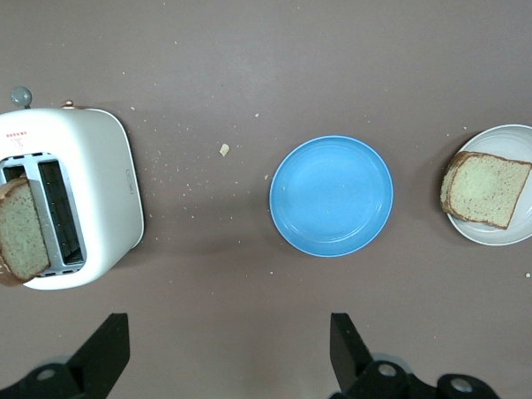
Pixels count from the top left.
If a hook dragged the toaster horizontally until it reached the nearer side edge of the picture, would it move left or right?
Left.
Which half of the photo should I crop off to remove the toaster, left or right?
Left.
